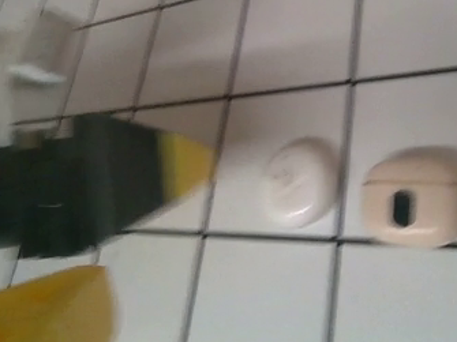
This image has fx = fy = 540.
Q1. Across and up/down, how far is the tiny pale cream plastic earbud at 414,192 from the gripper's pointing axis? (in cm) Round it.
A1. The alignment correction needed for the tiny pale cream plastic earbud at 414,192 in the gripper's own frame is 6 centimetres right and 9 centimetres down.

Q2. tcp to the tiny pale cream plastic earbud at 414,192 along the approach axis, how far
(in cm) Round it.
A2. Only counting the approach direction, the tiny pale cream plastic earbud at 414,192 is forward of the fingertip plane by 15 centimetres.

